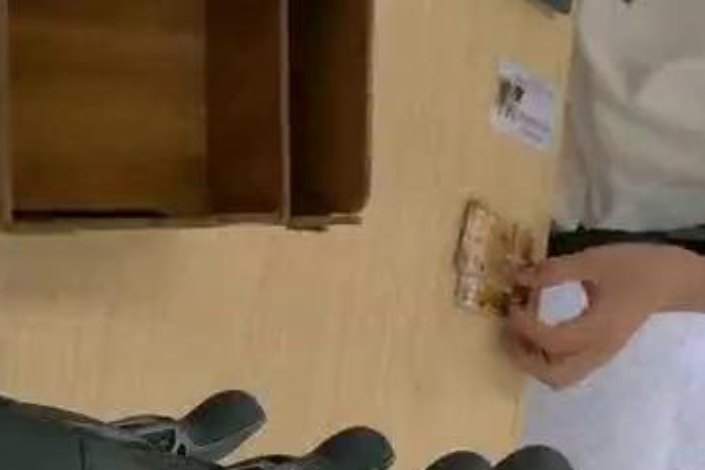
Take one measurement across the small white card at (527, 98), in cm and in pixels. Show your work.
Real size ≈ 5.3 cm
Edge pixels: (520, 139), (532, 76)
Size in the image = √((532 - 520)² + (139 - 76)²) = 64 px
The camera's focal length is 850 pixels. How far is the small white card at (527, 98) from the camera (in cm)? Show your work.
Distance from the camera = focal length × real size / size in the image = 850 × 5.3 / 64 = 70.4 cm
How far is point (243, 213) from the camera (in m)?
0.349
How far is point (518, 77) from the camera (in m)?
0.668
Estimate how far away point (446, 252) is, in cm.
61.2
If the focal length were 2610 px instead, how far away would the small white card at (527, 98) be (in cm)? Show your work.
Distance from the camera = focal length × real size / size in the image = 2610 × 5.3 / 64 = 216.1 cm
